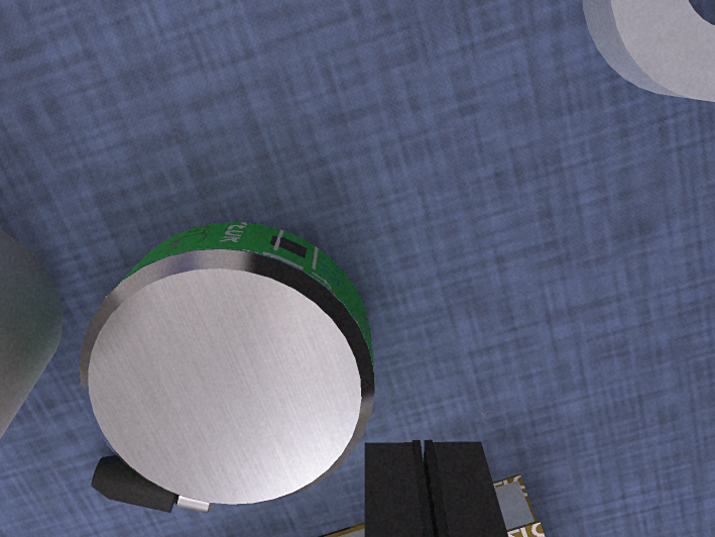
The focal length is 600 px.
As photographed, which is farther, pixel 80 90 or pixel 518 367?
pixel 518 367

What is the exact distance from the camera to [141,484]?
20.5 centimetres

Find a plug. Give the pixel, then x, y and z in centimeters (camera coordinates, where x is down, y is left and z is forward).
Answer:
(138, 489), at (7.6, 7.5, 20.4)

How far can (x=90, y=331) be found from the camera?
164 millimetres

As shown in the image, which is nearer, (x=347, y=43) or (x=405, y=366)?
(x=347, y=43)

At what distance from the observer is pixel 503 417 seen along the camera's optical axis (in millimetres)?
215

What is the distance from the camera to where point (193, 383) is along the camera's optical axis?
0.549 feet

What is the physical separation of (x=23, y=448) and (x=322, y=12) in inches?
7.19

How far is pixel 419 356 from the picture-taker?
0.21 metres

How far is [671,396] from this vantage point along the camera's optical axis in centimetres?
21.3

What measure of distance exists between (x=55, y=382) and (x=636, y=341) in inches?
7.92

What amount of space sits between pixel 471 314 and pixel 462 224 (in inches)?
1.25

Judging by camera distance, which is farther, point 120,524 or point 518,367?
point 120,524

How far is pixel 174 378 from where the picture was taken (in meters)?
0.17

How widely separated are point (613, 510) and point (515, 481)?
0.04 metres

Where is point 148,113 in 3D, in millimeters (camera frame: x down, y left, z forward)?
(-46, 62, 176)

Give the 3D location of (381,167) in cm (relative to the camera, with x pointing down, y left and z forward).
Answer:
(-3.1, -0.7, 18.3)

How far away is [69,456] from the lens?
0.712ft

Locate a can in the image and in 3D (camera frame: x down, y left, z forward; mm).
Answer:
(231,365), at (27, 35, 166)
